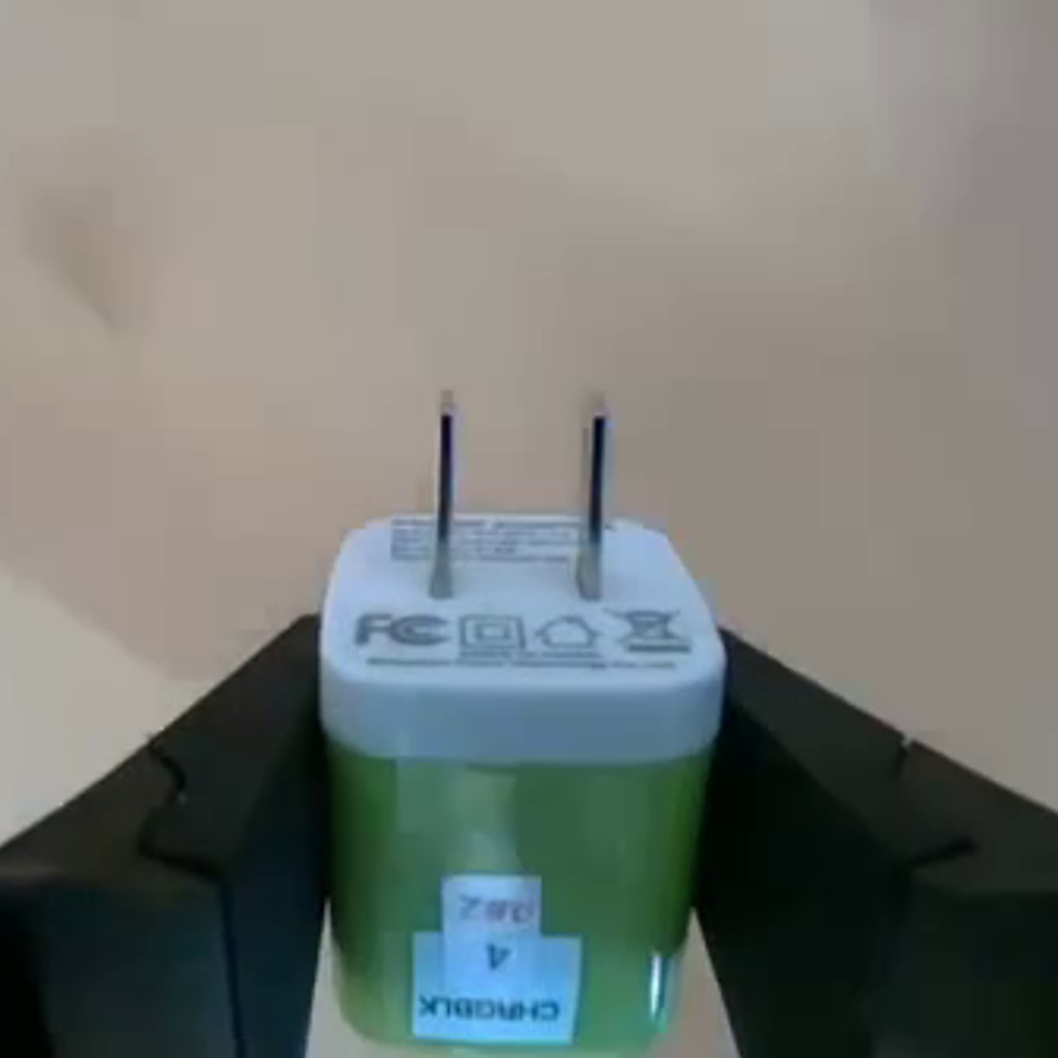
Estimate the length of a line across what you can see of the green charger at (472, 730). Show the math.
True span ≈ 3.0 cm
Opposite edges: (325, 730), (716, 730)
Apparent span = 716 - 325 = 391 px
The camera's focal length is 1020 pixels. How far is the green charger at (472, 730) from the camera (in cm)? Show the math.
Depth = focal length × true span / apparent span = 1020 × 3.0 / 391 = 7.8 cm
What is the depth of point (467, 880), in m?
0.080
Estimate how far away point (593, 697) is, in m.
0.075
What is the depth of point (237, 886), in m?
0.063
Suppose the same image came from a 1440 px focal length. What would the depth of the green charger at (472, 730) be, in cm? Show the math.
Depth = focal length × true span / apparent span = 1440 × 3.0 / 391 = 11.0 cm
